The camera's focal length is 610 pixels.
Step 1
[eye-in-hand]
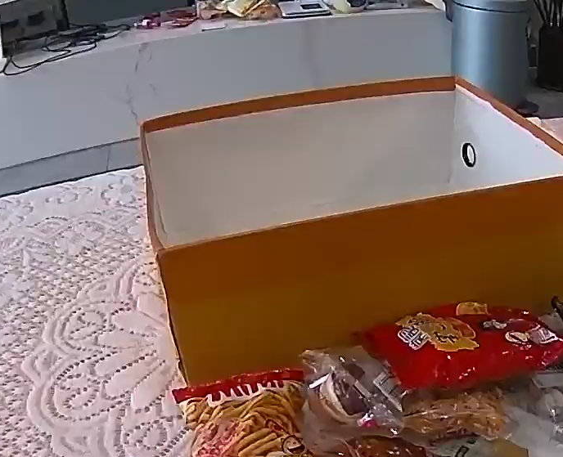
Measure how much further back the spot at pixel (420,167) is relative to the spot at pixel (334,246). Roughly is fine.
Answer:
24 cm
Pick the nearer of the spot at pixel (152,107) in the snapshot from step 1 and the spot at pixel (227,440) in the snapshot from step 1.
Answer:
the spot at pixel (227,440) in the snapshot from step 1
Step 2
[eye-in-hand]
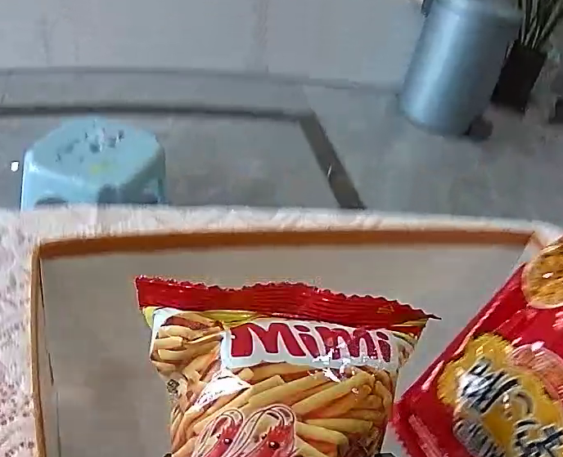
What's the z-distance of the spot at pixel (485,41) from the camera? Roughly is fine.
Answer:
151 cm
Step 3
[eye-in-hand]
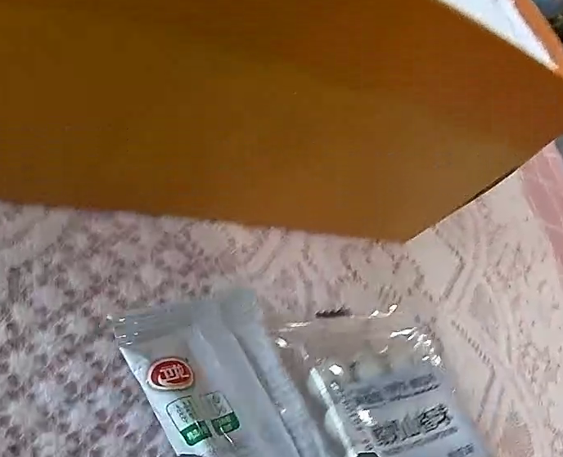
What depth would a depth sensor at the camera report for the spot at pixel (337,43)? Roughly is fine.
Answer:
16 cm
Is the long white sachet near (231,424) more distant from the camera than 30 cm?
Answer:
no
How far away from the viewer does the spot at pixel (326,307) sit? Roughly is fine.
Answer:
24 cm
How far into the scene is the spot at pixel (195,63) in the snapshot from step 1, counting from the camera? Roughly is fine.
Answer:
181 cm
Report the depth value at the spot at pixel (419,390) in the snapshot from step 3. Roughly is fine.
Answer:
21 cm
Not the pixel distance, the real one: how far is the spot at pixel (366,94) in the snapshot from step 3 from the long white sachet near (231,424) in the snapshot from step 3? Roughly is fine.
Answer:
11 cm
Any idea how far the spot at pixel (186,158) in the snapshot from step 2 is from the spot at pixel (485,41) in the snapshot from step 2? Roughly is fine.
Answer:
84 cm
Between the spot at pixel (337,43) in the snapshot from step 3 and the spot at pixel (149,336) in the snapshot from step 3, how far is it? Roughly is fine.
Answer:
10 cm
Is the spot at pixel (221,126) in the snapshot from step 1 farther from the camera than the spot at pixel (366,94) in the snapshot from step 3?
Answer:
yes
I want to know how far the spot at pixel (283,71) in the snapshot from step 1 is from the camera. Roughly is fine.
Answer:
187 cm
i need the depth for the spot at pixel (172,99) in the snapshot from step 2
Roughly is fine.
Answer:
152 cm
